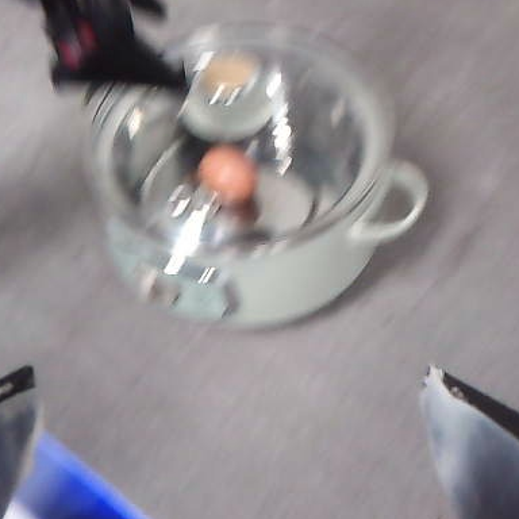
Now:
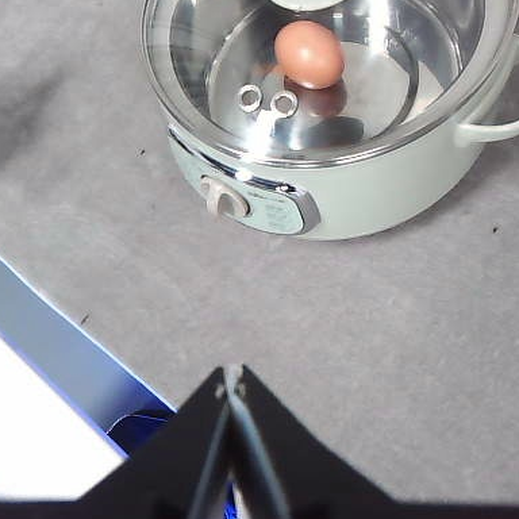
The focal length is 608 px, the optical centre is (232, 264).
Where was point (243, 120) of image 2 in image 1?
[174, 224]
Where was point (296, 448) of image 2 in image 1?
on the gripper
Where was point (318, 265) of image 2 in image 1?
[239, 351]
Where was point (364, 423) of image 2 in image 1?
[282, 495]
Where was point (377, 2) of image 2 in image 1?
[285, 135]
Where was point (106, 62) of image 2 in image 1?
[49, 176]
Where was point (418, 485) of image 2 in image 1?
out of view
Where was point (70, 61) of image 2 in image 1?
[16, 174]
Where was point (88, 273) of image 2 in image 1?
[21, 361]
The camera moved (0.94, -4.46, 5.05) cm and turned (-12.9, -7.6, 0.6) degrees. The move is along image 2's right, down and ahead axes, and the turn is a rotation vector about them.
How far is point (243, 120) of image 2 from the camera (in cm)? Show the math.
In image 1: (174, 224)
Lens distortion: small
Corrected for the turn = (174, 224) rotated by (12.9, 7.6, -0.6) degrees = (253, 82)
Shift in y = 82 − 120 = -38 px
Pixels from centre = 82 − 264 = -182 px
Depth = (focal length × move down − pixels from centre × move ahead) / shift = (608 × (-4.46) − (-182) × 5.05) / (-38) = (-2711.68 − (-919.1)) / (-38) = -1792.58 / (-38) = 47.2 cm
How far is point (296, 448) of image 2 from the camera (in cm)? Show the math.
In image 1: it moves with the camera, so can't triangulate
Depth by eye ≈ 9.3 cm
